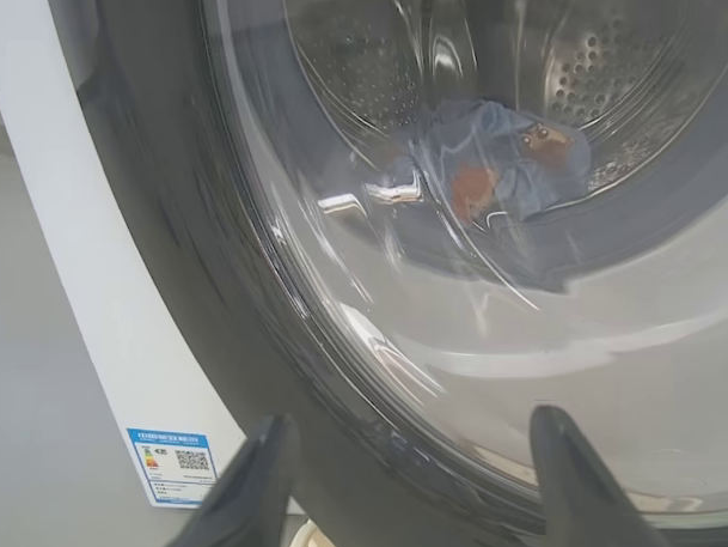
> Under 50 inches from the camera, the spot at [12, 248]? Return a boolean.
True
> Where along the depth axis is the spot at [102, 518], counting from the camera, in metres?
0.528 metres
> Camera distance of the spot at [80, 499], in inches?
21.4 inches
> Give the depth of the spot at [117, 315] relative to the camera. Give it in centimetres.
40.0 centimetres
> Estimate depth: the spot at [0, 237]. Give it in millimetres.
880 millimetres
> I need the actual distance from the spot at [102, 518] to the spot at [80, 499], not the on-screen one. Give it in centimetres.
3.2 centimetres
